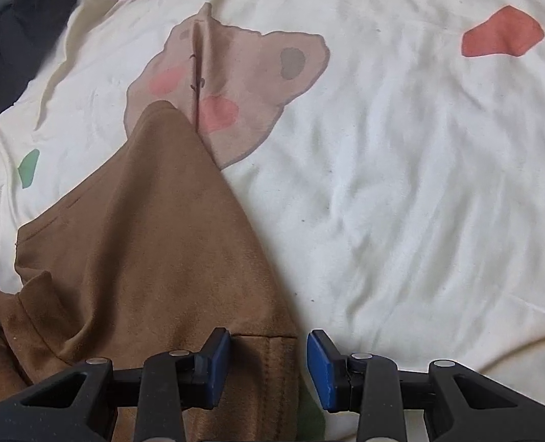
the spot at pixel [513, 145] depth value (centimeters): 18.3
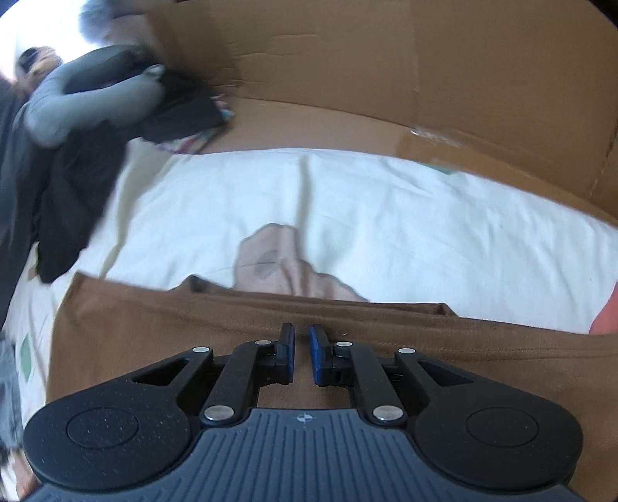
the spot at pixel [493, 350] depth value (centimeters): 11.5
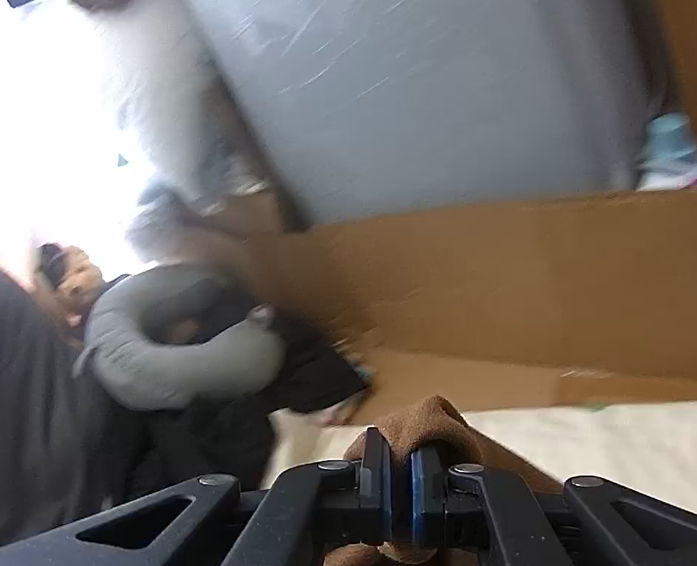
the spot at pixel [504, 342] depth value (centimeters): 65.1
